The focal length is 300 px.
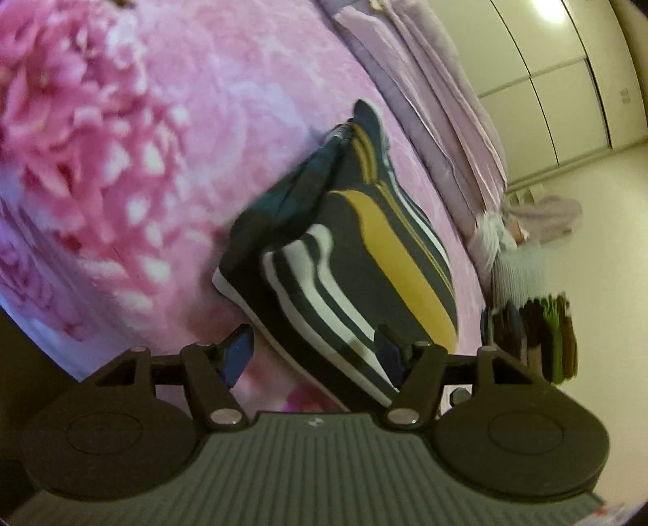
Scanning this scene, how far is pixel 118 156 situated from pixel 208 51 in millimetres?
150

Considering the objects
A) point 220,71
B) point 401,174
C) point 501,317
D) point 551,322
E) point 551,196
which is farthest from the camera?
point 551,196

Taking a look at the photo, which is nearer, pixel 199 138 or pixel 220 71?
pixel 199 138

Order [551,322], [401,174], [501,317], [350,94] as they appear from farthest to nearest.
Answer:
[501,317], [551,322], [401,174], [350,94]

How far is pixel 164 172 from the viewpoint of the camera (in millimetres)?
147

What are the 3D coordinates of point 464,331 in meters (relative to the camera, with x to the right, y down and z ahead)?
(0.358, 0.183, 0.649)

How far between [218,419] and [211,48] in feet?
0.90

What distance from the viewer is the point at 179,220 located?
0.491ft

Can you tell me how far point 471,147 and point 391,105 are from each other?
0.824ft

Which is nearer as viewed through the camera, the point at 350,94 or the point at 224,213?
the point at 224,213

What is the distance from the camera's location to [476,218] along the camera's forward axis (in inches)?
33.79

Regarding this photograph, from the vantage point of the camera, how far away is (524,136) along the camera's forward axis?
1.82 m

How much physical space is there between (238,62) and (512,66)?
7.582 feet

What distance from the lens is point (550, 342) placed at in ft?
2.27

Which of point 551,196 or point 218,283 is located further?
point 551,196

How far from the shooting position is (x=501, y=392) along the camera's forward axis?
0.06 meters

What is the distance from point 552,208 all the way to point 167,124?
7.757 ft

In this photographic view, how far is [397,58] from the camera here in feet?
2.04

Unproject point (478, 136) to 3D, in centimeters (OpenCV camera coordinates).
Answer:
(44.8, -32.8, 70.1)

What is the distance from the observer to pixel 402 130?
2.421 feet

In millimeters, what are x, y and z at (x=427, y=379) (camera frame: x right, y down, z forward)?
(31, 34, 74)

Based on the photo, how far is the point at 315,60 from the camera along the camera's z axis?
426mm

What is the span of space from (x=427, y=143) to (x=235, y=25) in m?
0.64
